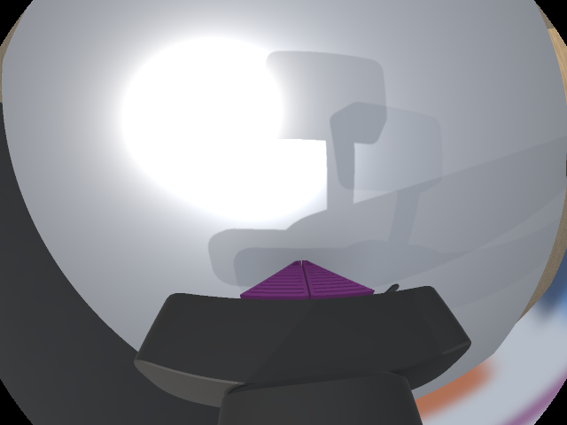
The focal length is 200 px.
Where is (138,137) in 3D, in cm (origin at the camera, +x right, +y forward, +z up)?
(-9.0, 9.9, 4.7)

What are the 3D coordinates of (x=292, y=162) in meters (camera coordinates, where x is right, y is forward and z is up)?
(0.005, 0.106, 0.026)

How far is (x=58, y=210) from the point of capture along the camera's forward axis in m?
0.123

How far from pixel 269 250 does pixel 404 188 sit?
93mm

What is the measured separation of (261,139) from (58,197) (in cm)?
22.2

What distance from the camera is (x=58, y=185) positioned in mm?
112

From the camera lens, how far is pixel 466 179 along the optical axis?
0.339 ft

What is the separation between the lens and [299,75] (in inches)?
3.43

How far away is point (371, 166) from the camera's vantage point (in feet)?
0.344

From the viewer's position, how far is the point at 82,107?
8.6cm

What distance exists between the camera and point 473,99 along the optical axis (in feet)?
0.263

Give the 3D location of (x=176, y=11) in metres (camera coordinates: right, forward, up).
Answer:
(-0.064, 0.067, 0.120)

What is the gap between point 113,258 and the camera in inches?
5.52

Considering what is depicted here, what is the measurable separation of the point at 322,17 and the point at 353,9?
0.020 meters

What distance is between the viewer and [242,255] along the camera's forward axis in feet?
0.427

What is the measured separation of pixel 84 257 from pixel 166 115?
7.49 inches
